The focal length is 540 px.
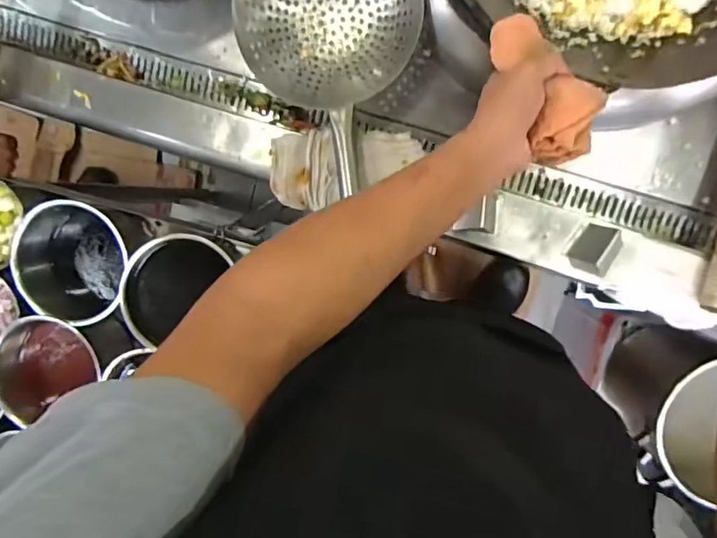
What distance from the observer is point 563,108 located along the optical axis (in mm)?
483

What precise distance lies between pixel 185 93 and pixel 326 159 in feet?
0.81

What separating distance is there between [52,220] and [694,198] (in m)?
0.85

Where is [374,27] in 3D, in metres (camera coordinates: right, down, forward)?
(0.020, -0.312, 0.701)

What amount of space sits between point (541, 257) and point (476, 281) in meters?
0.73

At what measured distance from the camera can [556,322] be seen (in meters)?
1.45

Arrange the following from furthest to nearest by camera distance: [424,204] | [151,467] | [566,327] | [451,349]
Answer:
[566,327] → [451,349] → [424,204] → [151,467]

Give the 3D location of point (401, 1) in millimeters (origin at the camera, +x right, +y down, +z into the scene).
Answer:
(53, -331, 673)

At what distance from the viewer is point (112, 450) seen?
23.9 centimetres

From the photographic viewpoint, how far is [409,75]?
2.430 feet

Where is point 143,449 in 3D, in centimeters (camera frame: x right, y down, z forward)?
(-9.7, 8.2, 24.1)

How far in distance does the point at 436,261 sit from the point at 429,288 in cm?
9.3

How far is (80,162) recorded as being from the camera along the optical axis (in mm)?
1449

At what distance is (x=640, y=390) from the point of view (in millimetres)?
1086

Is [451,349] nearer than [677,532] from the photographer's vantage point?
No

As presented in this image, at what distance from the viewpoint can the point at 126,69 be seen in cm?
75.2

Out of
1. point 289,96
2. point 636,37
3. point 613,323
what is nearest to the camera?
point 636,37

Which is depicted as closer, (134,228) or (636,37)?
(636,37)

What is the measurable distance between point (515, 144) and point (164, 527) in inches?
15.59

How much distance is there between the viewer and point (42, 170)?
1413 millimetres

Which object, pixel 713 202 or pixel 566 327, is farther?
pixel 566 327

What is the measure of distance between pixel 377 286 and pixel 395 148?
0.31m

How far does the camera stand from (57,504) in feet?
0.71
